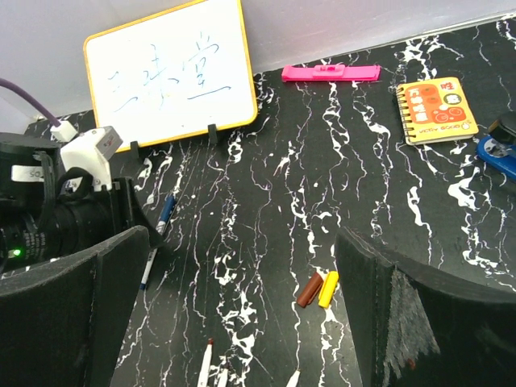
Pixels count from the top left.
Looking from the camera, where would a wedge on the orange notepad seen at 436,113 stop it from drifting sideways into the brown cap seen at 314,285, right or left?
Left
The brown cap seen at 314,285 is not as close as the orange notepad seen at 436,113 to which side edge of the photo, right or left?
Right
